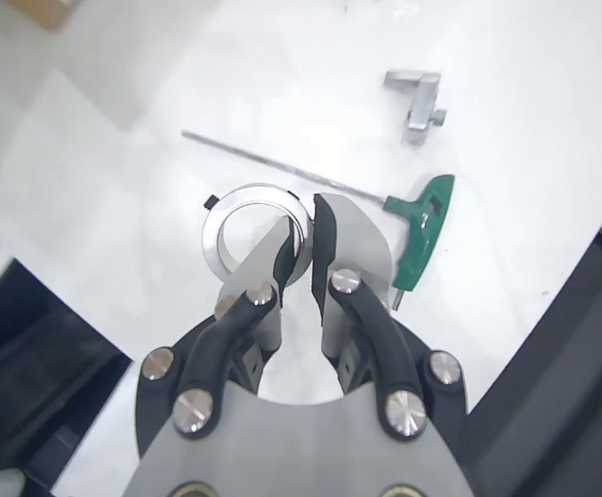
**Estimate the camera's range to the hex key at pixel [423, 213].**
The camera is 16.6 cm from the hex key at pixel [423, 213].

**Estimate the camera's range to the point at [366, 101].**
The camera is 17.7 cm from the point at [366, 101].

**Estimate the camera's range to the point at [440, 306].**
The camera is 18.4 cm from the point at [440, 306].

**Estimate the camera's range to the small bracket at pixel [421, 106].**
The camera is 15.1 cm from the small bracket at pixel [421, 106].

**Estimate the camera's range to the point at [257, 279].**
The camera is 9.4 cm from the point at [257, 279].

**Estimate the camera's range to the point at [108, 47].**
The camera is 19.7 cm from the point at [108, 47].

